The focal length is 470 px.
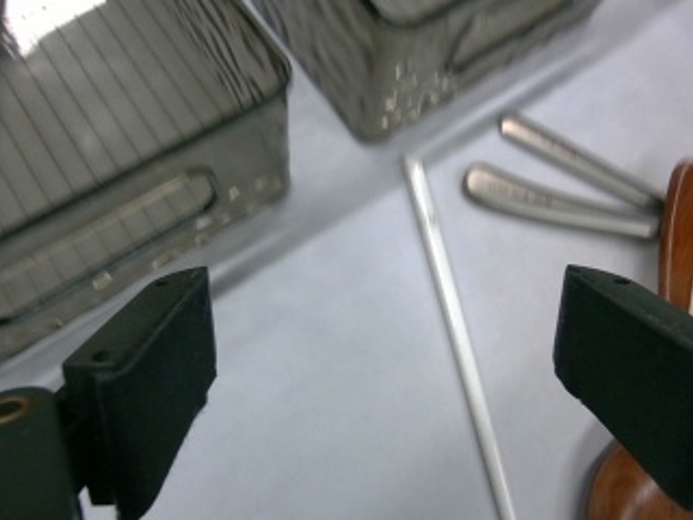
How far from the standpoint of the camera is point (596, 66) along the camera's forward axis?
23.8cm

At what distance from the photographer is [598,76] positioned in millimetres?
236

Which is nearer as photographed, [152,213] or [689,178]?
[152,213]

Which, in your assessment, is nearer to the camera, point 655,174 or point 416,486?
point 416,486

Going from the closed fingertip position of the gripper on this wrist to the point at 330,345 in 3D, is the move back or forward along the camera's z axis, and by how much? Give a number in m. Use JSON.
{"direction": "forward", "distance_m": 0.079}

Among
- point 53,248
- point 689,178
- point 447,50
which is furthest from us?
point 689,178

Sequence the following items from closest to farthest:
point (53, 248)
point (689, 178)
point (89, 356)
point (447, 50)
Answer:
point (89, 356) → point (53, 248) → point (447, 50) → point (689, 178)

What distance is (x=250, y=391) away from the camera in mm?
185

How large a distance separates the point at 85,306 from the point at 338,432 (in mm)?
109

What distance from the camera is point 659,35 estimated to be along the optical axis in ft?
0.807

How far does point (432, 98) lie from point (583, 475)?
168mm

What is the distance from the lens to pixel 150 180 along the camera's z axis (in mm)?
131

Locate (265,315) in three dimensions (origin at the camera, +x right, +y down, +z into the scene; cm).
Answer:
(-3.3, 2.3, 19.3)

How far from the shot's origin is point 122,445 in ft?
0.212

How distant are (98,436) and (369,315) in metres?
0.140

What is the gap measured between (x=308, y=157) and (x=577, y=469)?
0.173m

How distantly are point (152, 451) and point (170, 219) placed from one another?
0.102 meters

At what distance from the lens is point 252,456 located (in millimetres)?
179

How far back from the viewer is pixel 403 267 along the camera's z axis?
203 millimetres

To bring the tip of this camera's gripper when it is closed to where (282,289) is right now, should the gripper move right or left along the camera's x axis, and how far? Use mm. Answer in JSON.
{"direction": "left", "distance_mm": 37}

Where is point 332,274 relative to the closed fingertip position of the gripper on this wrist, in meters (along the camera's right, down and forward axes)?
(-0.016, -0.002, 0.087)

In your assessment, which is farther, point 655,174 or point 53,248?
point 655,174

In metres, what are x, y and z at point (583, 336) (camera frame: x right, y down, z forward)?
(0.045, 0.015, 0.089)

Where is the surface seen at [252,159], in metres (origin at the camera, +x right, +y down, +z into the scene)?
(-0.032, -0.034, 0.157)

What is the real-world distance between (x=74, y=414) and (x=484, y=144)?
7.97 inches

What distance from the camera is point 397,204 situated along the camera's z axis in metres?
0.210

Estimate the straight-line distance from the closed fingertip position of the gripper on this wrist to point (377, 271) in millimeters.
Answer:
89
